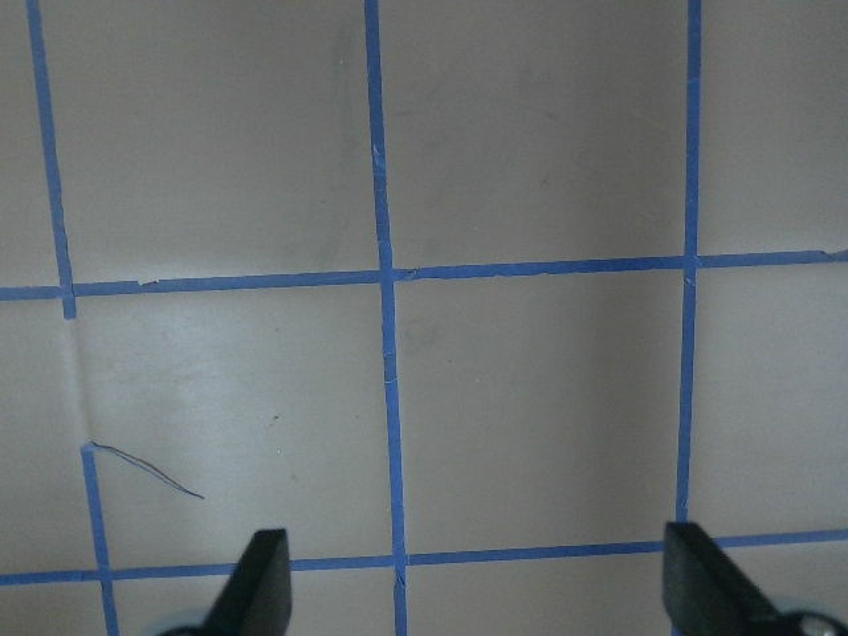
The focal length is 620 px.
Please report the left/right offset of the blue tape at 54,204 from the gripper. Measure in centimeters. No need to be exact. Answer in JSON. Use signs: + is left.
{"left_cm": 29}
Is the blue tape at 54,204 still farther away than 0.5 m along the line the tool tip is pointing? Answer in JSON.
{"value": false}
